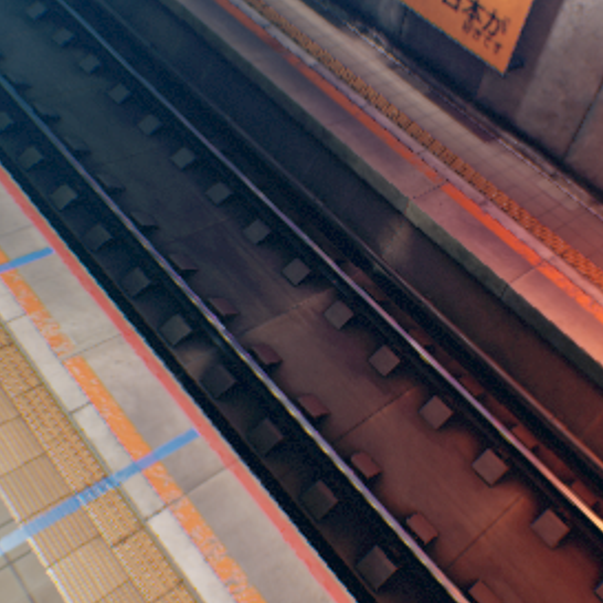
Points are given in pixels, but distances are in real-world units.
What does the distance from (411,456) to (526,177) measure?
5.14 meters

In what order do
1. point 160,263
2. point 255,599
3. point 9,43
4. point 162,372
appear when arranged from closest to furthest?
point 255,599, point 162,372, point 160,263, point 9,43

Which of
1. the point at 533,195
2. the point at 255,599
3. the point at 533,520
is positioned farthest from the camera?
the point at 533,195

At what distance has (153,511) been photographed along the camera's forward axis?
6881 mm

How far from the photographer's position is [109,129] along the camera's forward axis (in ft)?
40.7

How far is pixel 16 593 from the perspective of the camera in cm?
631

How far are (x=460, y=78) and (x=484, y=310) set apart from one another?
4620mm

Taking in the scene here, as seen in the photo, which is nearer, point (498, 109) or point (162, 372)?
point (162, 372)

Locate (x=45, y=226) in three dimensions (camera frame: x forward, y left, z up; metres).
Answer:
(9.05, 3.04, 0.94)

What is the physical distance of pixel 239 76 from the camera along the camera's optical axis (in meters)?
12.7

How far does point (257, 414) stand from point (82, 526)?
286 centimetres

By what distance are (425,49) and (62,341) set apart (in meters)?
8.30

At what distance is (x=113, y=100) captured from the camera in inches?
508

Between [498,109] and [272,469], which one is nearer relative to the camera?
[272,469]

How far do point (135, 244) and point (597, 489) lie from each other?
729cm

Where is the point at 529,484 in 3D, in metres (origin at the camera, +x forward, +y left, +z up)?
(8.93, -2.98, -2.36)

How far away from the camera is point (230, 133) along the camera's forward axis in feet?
42.5

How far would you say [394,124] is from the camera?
38.2ft

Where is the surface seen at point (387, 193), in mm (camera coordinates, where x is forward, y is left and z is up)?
(10763, -1379, 1690)

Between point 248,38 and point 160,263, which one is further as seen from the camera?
point 248,38

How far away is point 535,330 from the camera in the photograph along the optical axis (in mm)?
9476

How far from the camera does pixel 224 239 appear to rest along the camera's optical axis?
11.1 metres

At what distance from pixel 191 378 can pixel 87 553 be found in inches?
124
